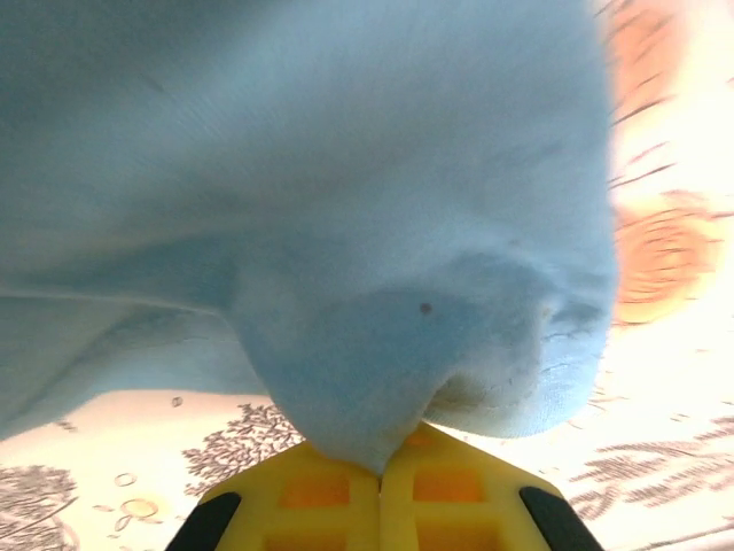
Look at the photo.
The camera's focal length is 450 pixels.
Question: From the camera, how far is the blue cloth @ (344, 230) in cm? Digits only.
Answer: 7.6

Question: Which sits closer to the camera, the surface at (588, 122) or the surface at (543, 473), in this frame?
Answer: surface at (588, 122)

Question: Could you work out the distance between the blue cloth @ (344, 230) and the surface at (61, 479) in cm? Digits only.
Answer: 10.5

